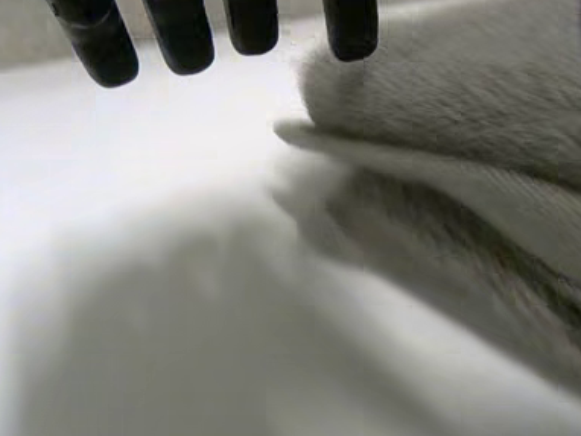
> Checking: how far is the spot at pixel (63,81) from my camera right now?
531mm
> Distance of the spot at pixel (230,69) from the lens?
502mm
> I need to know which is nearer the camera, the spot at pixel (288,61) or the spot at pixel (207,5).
the spot at pixel (288,61)
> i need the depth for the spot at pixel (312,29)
651mm
